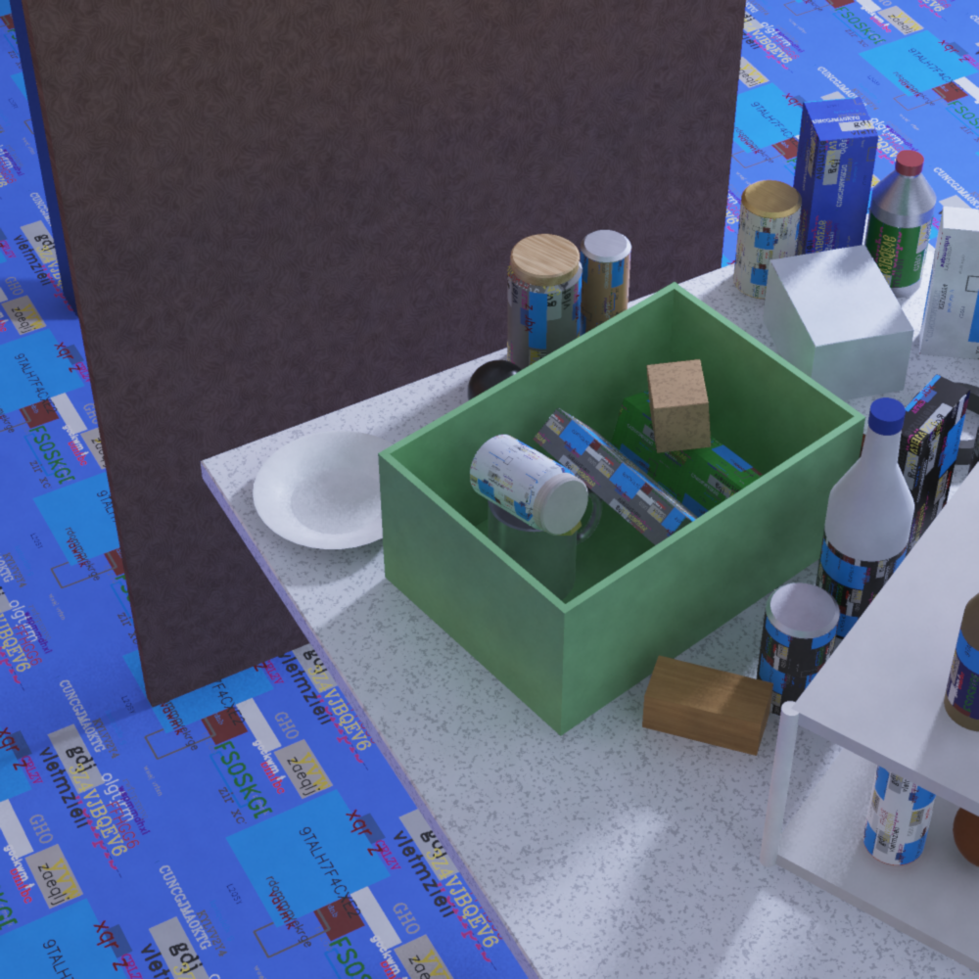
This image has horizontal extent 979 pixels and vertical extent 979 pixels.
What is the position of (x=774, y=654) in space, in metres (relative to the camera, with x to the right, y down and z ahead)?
(0.257, 0.149, 1.967)

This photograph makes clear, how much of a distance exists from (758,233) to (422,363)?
592 millimetres

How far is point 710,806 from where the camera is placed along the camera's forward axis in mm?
1952

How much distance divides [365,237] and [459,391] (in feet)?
1.21

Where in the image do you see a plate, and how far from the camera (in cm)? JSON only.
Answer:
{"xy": [323, 489], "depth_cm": 222.7}

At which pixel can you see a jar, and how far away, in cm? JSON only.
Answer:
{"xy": [529, 485], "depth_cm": 198.1}

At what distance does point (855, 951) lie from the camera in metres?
1.84

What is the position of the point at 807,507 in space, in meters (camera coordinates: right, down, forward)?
(0.303, 0.017, 2.081)

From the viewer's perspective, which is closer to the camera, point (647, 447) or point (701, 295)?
point (647, 447)

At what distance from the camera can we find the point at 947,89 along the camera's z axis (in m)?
4.00

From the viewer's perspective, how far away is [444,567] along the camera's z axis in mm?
2028

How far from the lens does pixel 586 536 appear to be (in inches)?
84.24

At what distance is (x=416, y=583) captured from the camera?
82.49 inches

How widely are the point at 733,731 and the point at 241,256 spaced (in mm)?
908

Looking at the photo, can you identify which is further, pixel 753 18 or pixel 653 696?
pixel 753 18

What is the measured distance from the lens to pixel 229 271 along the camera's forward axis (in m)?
2.55

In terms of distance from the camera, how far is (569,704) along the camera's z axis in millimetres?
1983

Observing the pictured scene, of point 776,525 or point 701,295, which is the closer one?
point 776,525

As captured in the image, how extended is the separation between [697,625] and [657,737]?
0.405ft
